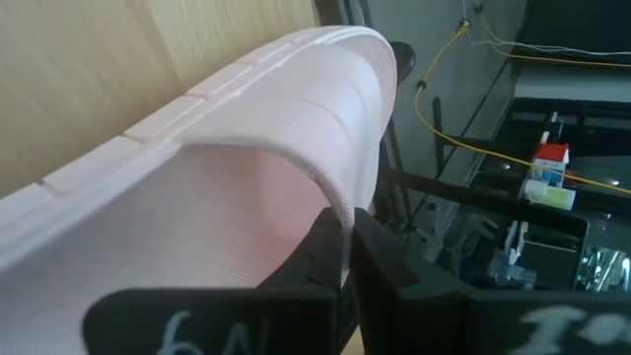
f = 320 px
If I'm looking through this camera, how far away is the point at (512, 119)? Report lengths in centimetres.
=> About 414.8 centimetres from the camera.
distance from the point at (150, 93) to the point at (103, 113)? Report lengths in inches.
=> Estimated: 0.7 inches.
